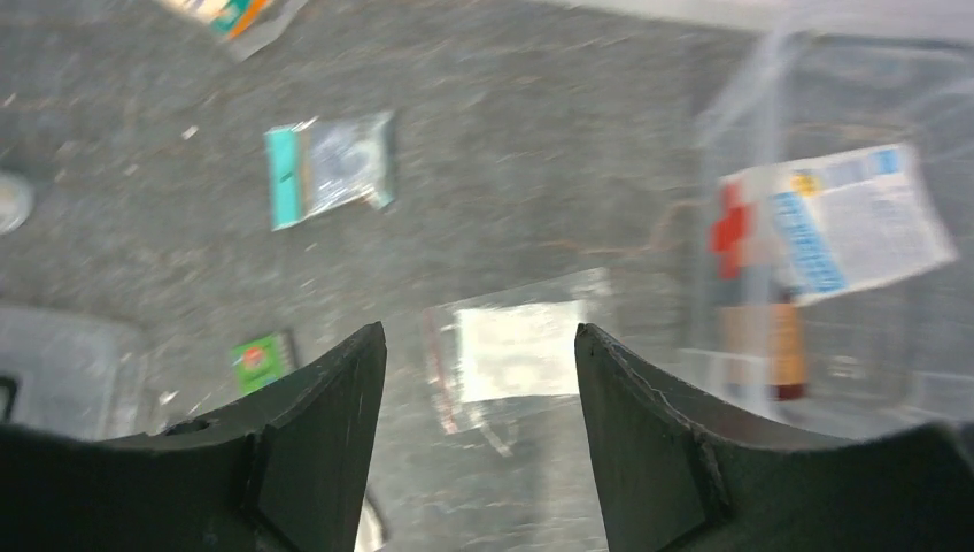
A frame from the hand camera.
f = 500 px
In the direction the gripper is pointing, how far off is the green packet seen at x=265, y=355? -> 93 mm forward.
Which way must you shift to be aligned with the white bottle: left or right? -> Left, no doubt.
Where does the green packet seen at x=265, y=355 sit laterally compared with the fingertips? -> Approximately 150 mm to the left.
